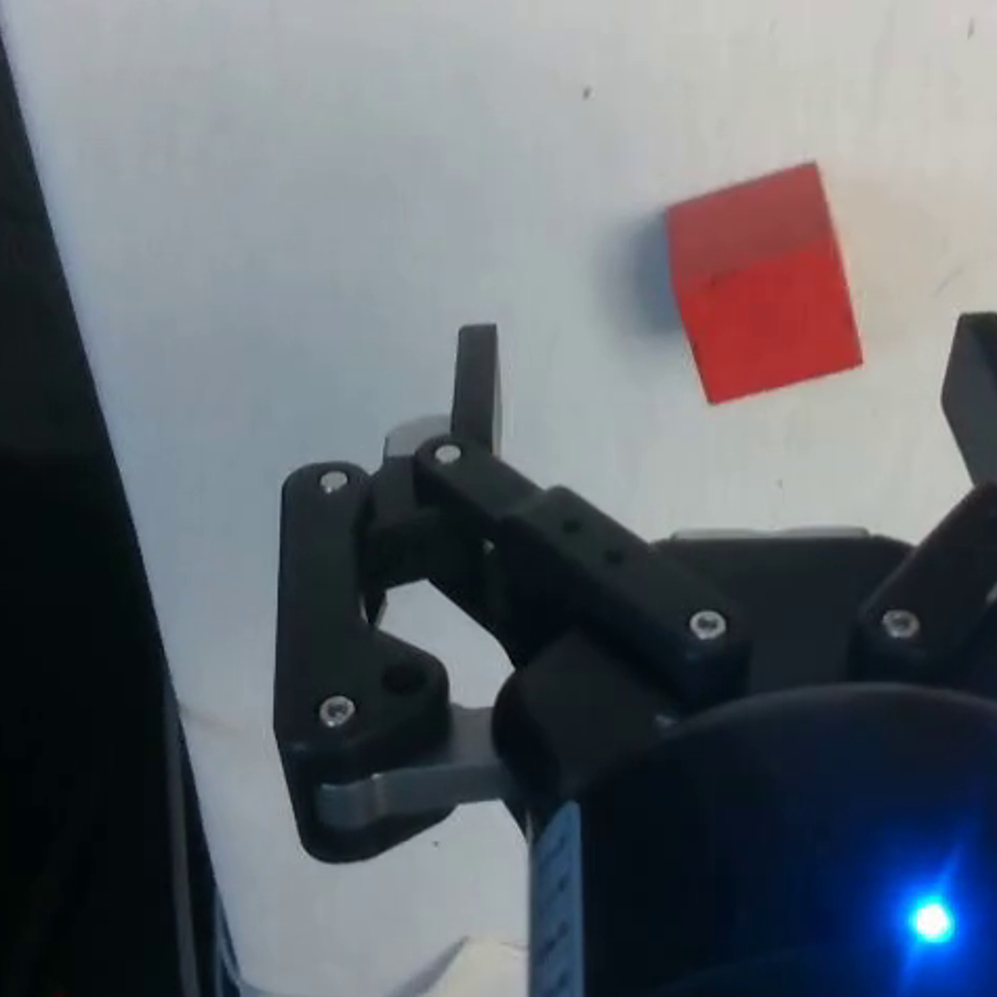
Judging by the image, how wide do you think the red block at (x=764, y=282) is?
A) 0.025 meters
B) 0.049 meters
B)

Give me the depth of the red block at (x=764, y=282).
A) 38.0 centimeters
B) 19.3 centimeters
A)

